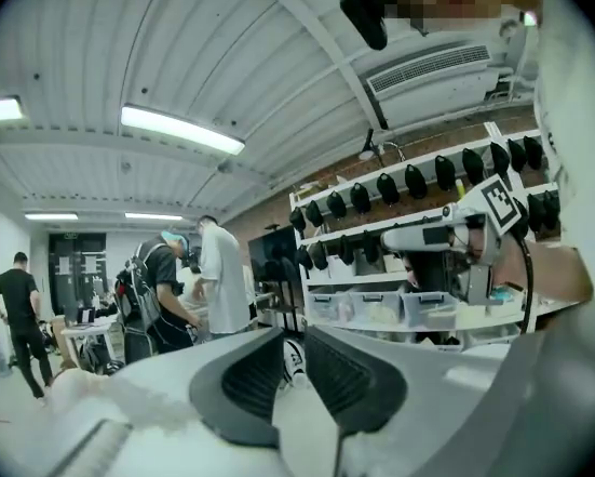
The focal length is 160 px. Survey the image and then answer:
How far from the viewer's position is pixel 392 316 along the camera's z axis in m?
1.148

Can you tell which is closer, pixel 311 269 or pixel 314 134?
pixel 311 269

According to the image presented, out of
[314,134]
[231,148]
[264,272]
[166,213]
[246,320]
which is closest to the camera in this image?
[246,320]

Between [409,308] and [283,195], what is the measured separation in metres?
2.447

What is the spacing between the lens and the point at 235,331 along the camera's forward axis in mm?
1055

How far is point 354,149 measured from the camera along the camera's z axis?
1989 millimetres

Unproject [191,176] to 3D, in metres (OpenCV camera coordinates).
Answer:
(-1.858, -1.109, 2.476)

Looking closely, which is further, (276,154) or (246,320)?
(276,154)

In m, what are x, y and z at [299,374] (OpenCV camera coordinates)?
(0.033, 1.297, 1.277)

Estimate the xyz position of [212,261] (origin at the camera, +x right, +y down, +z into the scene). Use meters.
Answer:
(-0.585, 0.154, 1.028)

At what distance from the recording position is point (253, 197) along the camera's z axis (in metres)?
3.273

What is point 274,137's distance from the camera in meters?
2.022

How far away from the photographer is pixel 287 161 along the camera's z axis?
2.628m

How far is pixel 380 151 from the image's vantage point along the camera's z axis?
1.442 m

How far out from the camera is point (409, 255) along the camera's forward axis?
209mm

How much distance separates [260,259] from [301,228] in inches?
43.75

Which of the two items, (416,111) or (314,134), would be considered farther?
(314,134)

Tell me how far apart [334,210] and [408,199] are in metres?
0.895

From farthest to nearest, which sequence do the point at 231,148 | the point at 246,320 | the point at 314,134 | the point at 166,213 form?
1. the point at 166,213
2. the point at 314,134
3. the point at 231,148
4. the point at 246,320

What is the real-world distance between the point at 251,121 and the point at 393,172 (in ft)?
5.395

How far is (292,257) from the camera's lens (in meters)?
2.128

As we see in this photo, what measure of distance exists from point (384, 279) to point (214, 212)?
4.199 m

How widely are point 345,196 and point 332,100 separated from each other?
1.129 m
